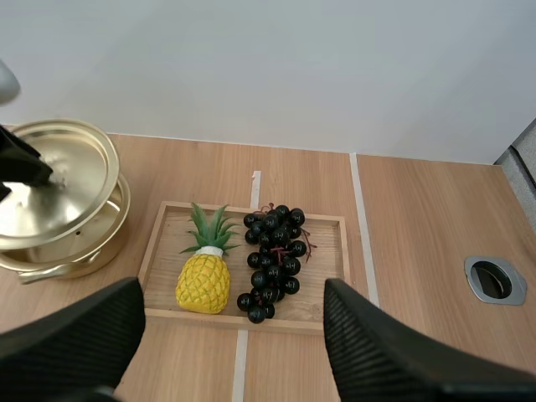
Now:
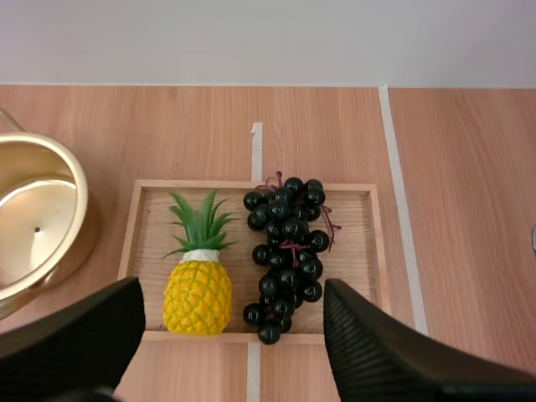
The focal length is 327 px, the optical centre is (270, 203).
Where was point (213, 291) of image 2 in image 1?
[217, 275]
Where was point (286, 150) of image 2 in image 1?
[278, 191]
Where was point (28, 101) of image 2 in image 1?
hidden
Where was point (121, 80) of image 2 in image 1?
[157, 134]
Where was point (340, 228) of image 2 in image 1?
[316, 247]
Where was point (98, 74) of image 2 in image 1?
[141, 128]
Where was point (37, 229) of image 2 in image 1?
[78, 233]
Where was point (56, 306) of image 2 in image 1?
[84, 291]
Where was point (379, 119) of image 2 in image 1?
[349, 175]
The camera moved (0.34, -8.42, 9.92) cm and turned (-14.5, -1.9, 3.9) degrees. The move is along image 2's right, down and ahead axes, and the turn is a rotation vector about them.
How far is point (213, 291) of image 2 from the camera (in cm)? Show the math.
Match in image 1: (217, 275)
Lens distortion: small
Without the rotation = (217, 275) rotated by (14.5, 1.9, -3.9) degrees = (231, 194)
Disparity in y = 194 − 291 = -97 px
Pixels from centre = 194 − 203 = -9 px
Depth = (focal length × move down − pixels from centre × move ahead) ÷ disparity = (327 × (-8.42) − (-9) × 9.92) ÷ (-97) = (-2753.34 − (-89.28)) ÷ (-97) = -2664.06 ÷ (-97) = 27.5 cm
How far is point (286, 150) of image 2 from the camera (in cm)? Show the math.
Match in image 1: (278, 191)
Lens distortion: small
Without the rotation = (278, 191) rotated by (14.5, 1.9, -3.9) degrees = (286, 105)
Disparity in y = 105 − 150 = -45 px
Pixels from centre = 105 − 203 = -98 px
Depth = (focal length × move down − pixels from centre × move ahead) ÷ disparity = (327 × (-8.42) − (-98) × 9.92) ÷ (-45) = (-2753.34 − (-972.16)) ÷ (-45) = -1781.18 ÷ (-45) = 39.6 cm
